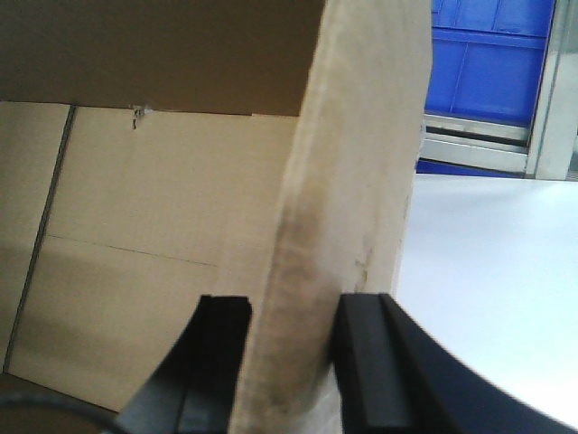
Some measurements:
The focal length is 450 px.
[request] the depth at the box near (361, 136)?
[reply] roughly 114 mm
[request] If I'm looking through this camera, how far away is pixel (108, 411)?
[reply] roughly 366 mm
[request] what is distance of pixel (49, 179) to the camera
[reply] roughly 435 mm
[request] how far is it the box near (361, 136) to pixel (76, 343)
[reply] roughly 366 mm
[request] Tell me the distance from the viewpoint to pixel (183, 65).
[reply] roughly 310 mm
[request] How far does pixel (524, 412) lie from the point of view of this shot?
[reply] roughly 65 mm
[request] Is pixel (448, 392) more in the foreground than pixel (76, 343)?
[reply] yes
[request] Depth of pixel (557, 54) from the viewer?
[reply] roughly 691 mm
